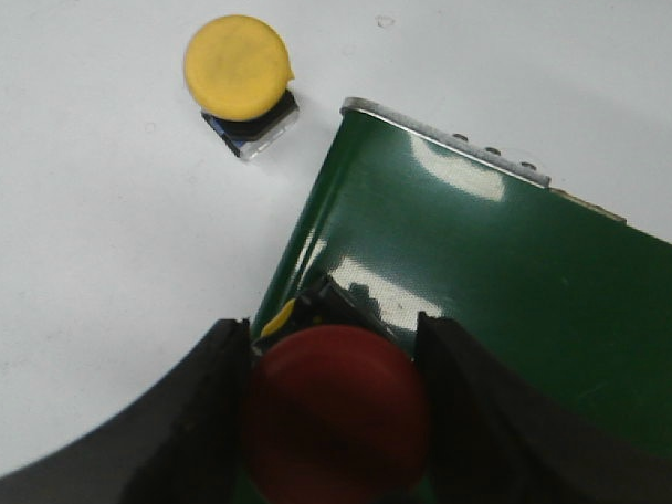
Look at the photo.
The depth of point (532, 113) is 273 mm.
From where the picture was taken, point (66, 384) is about 260 mm away.
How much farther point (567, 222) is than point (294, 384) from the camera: 92 mm.
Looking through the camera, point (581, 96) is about 275 mm away.
